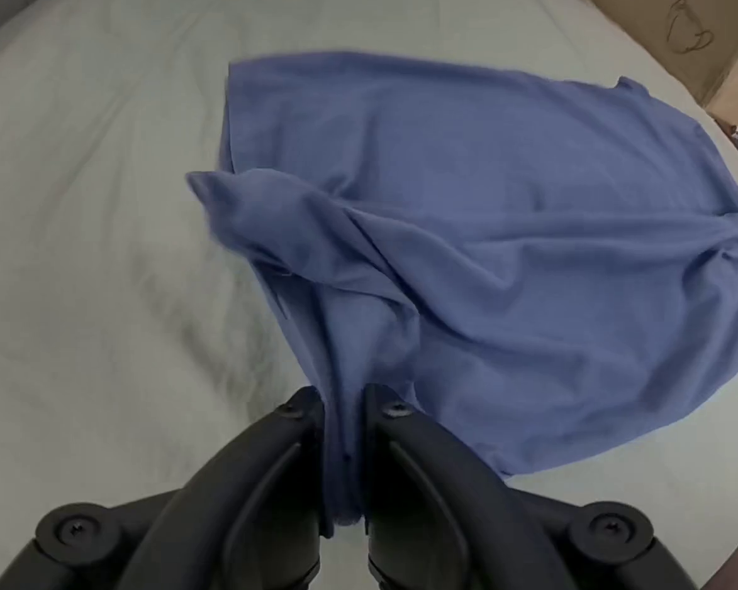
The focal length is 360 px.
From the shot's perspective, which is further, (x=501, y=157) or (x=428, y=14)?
(x=428, y=14)

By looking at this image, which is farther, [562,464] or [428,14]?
[428,14]

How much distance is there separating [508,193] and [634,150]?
0.197 meters

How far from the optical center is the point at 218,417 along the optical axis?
149 mm

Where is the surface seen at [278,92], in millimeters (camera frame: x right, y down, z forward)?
(-67, -150, 231)

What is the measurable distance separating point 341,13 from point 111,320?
38.3 centimetres

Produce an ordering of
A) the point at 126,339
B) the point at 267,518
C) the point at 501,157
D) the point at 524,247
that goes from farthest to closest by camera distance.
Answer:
1. the point at 501,157
2. the point at 524,247
3. the point at 126,339
4. the point at 267,518

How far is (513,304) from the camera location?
0.179m

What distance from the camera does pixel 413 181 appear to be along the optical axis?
212 millimetres

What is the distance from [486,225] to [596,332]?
9.2cm

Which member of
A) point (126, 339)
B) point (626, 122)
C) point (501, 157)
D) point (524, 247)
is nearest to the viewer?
point (126, 339)

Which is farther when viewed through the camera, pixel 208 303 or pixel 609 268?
pixel 609 268

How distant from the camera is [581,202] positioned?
0.737ft

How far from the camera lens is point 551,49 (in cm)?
36.0

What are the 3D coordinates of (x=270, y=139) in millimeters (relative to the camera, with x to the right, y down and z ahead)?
(-65, -102, 213)

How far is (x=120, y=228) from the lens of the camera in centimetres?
17.5

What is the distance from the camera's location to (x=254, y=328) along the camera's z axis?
16.7 cm

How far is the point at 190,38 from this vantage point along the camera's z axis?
0.265m

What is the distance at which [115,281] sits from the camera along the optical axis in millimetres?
163

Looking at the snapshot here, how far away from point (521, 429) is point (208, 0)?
1.748 feet

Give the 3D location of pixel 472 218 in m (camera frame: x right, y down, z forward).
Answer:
(0.061, -0.043, 0.200)

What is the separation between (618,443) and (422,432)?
0.539 ft
